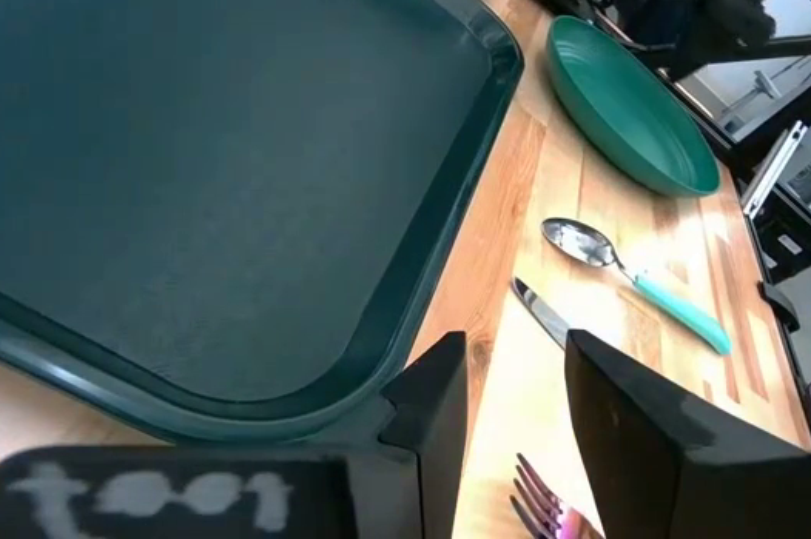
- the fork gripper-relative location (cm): right by 2, down by 13, forward by 8
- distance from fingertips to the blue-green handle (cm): 34
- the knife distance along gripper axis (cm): 18
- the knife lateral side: right
